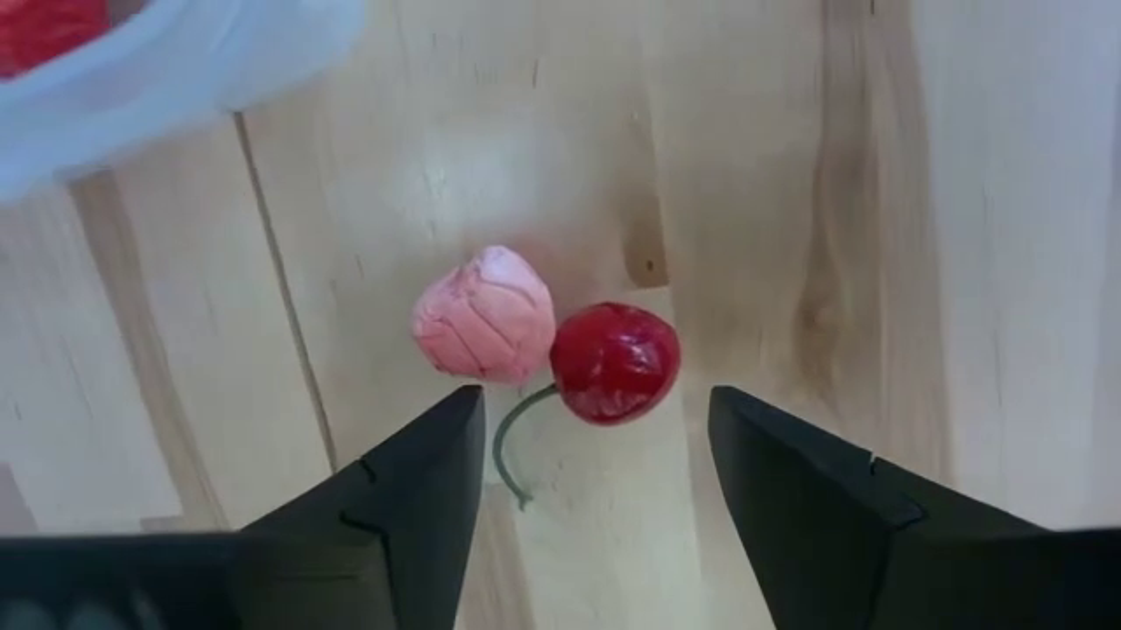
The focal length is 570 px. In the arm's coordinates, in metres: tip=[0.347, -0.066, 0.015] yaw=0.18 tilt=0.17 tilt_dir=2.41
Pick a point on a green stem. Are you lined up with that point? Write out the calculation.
Green stem: at (508, 420)
Going straight down, the gripper lands at: (613, 404)
Gap right in the image ≈ -0.025 m
Gap up in the image ≈ -0.013 m
Image right, in the arm's axes = (cos(yaw), sin(yaw)) = (cos(0.18), sin(0.18)) = (0.984, 0.179)
Image up, in the arm's axes = (-sin(yaw), cos(yaw)) = (-0.179, 0.984)
Move = gap right * image right + gap up * image up = -0.025 * (0.984, 0.179) + (-0.013) * (-0.179, 0.984) = (-0.022, -0.017) m
New position = tip + move = (0.347, -0.066) + (-0.022, -0.017) = (0.325, -0.083) m
Distance to move = sqrt((-0.022)^2 + (-0.017)^2) = 0.028 m
Lined up (within 0.02 m)? 0.028 >= 0.02, so no
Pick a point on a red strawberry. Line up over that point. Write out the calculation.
Red strawberry: at (28, 28)
Going straight down, the gripper lands at: (613, 404)
Gap right in the image ≈ -0.104 m
Gap up in the image ≈ 0.069 m
Image right, in the arm's axes = (cos(yaw), sin(yaw)) = (cos(0.18), sin(0.18)) = (0.984, 0.179)
Image up, in the arm's axes = (-sin(yaw), cos(yaw)) = (-0.179, 0.984)
Move = gap right * image right + gap up * image up = -0.104 * (0.984, 0.179) + 0.069 * (-0.179, 0.984) = (-0.115, 0.049) m
New position = tip + move = (0.347, -0.066) + (-0.115, 0.049) = (0.232, -0.017) m
Distance to move = sqrt((-0.115)^2 + 0.049^2) = 0.125 m
Lined up before the move (within 0.02 m)? 0.125 >= 0.02, so no
